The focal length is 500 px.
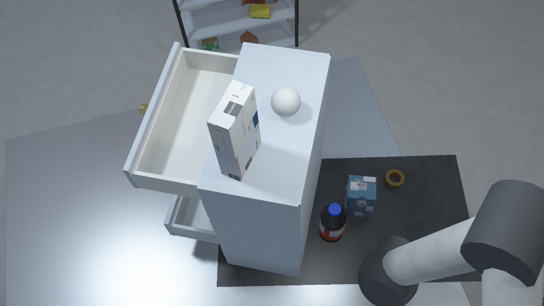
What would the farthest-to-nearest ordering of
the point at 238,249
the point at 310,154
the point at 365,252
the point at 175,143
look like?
the point at 365,252, the point at 238,249, the point at 175,143, the point at 310,154

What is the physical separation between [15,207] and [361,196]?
0.948m

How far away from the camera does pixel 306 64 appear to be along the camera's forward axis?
1.004 meters

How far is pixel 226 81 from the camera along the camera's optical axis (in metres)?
1.101

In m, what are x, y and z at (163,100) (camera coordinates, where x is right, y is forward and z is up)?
(-0.221, 1.008, 0.107)

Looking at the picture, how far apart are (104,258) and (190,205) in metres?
0.277

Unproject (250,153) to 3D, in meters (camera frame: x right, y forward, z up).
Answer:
(-0.038, 0.878, -0.002)

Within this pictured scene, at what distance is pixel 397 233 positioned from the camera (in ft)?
4.246

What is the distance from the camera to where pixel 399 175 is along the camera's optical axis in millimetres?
1356

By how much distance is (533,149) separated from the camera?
93.10 inches

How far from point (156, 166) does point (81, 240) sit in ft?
1.544

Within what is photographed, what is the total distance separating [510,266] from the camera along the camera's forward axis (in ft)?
2.320

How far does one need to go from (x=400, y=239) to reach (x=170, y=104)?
59.7 cm

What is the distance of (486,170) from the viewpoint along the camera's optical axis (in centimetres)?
232.0

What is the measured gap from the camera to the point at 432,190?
1348 millimetres

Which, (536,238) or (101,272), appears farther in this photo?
(101,272)

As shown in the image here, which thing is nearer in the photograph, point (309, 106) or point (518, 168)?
point (309, 106)

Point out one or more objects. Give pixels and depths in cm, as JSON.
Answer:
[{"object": "ball", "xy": [285, 101], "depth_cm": 89.9}, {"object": "bottle", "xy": [332, 223], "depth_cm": 119.1}, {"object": "box", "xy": [360, 195], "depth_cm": 122.5}]
